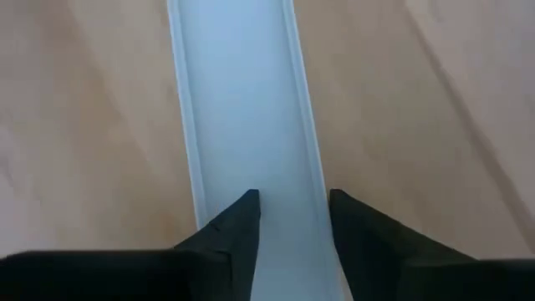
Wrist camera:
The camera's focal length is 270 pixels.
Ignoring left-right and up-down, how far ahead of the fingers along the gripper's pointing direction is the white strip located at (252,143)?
7 mm

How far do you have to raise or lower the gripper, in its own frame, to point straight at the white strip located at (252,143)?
20 mm up

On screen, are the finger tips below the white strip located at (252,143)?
yes

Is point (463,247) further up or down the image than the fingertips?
down

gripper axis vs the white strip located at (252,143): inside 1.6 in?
yes

